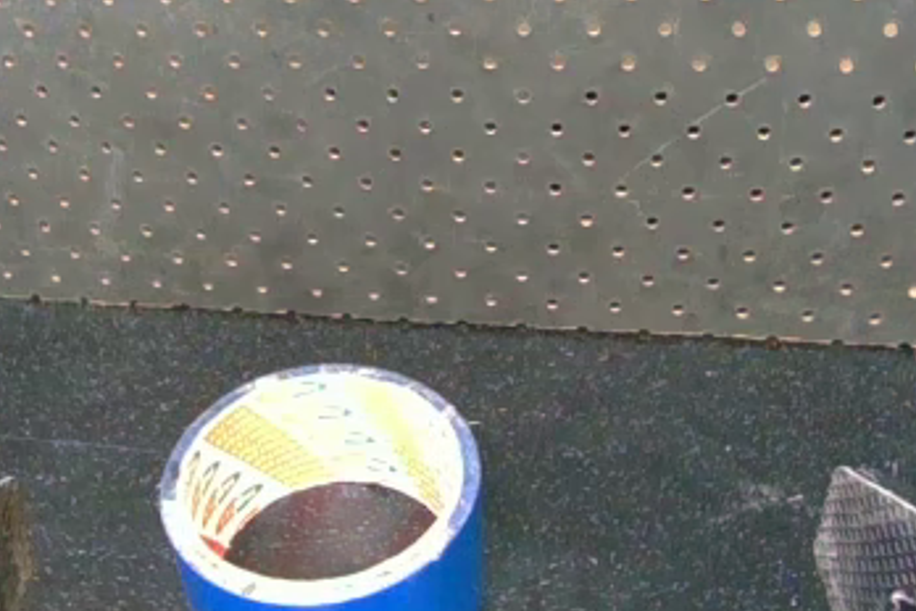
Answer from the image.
Question: Guess how far the pegboard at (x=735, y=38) is from the lens. [centimeters] Use a full sentence.
Answer: The estimated depth of the pegboard from the camera is 30.9 centimeters.

Question: Is the tape roll inside 50 centimeters of the manipulator's finger tips?
Answer: Yes.

Question: hmm, the pegboard... left of my hand or right? Use a full sentence.
Answer: To bring the tool in line with the pegboard, nudge it right.

